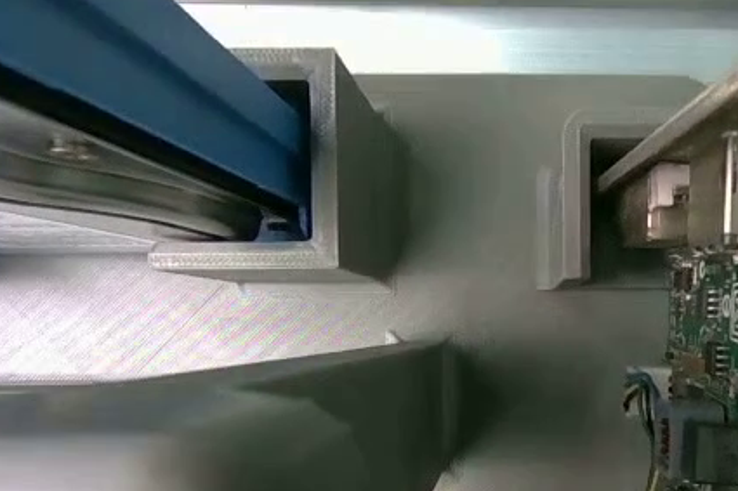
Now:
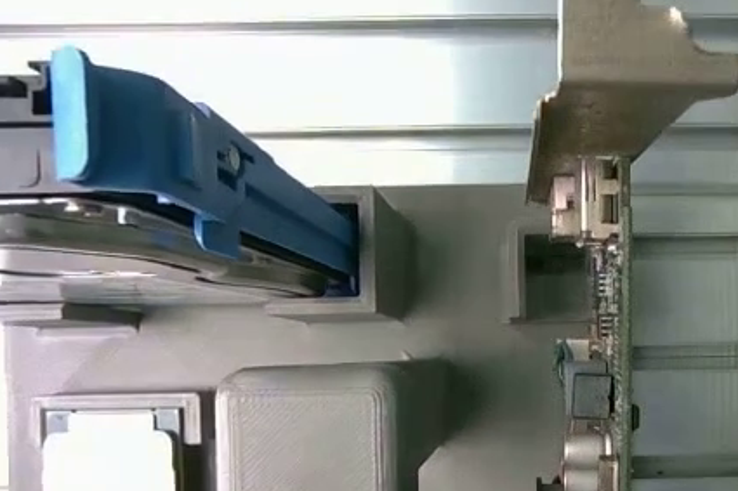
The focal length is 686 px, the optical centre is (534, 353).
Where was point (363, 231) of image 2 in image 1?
[318, 129]
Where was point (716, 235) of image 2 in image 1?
out of view
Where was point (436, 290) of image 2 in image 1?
[440, 237]
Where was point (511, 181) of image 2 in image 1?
[555, 72]
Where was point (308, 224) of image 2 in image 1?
[195, 85]
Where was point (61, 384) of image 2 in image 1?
out of view
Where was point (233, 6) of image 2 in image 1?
out of view
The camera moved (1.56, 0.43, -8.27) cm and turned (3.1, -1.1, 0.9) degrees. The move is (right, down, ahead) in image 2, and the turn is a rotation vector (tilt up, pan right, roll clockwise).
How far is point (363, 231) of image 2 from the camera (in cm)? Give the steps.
Same point in image 1: (318, 129)
Lens distortion: small
Without the rotation = (318, 129) rotated by (-3.1, 1.1, -0.9) degrees = (333, 174)
Shift in y = 174 - 231 = -57 px
Pixels from centre = 174 - 353 = -179 px
Depth = (focal length * move down - pixels from centre * move ahead) / shift = (686 * 0.43 - (-179) * (-8.27)) / (-57) = (294.98 - 1480.33) / (-57) = -1185.35 / (-57) = 20.8 cm
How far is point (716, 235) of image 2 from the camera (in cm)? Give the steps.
Same point in image 1: out of view, so can't triangulate
Estimated depth ~ 24.7 cm
